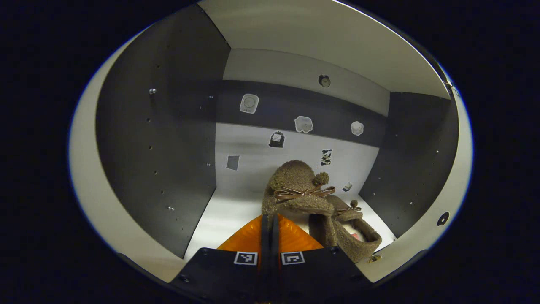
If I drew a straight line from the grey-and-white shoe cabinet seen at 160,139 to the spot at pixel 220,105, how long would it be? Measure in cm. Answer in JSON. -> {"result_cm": 22.3}
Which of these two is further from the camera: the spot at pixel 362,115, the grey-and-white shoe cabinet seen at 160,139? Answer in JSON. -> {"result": "spot at pixel 362,115"}
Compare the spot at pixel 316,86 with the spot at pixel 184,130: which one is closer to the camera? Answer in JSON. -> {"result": "spot at pixel 184,130"}
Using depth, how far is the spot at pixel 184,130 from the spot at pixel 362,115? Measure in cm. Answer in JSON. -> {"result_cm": 46.5}
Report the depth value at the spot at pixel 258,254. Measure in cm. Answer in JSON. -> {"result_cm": 6.3}
